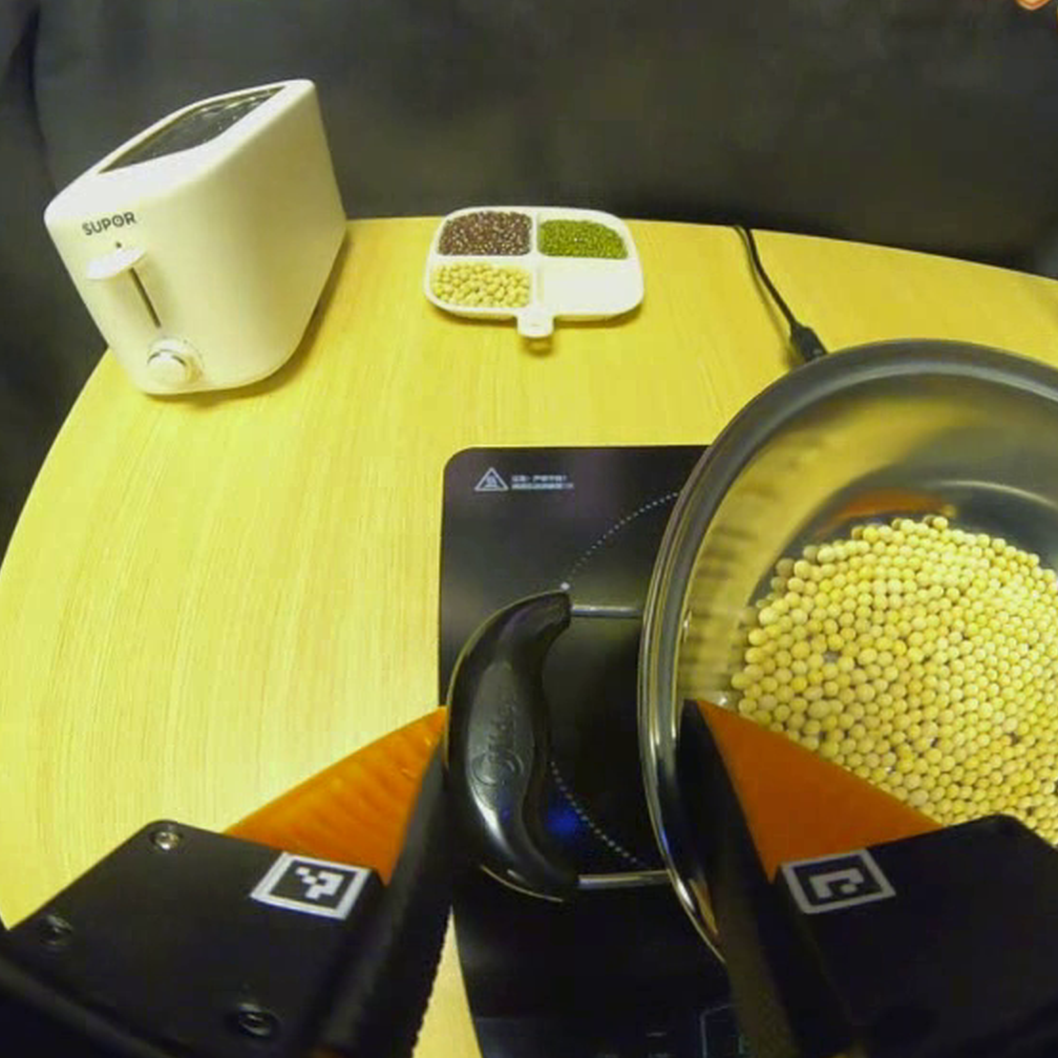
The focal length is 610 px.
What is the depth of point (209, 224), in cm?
24.6
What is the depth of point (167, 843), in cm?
5.8
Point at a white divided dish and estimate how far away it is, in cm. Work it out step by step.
Position in the image: (587, 291)
Edge pixels: (426, 267), (642, 278)
Size in the image = √((642 − 426)² + (278 − 267)²) = 216 px
Real size ≈ 16.0 cm
Depth = focal length × real size / size in the image = 610 × 16.0 / 216 = 45.2 cm
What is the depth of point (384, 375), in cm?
36.3
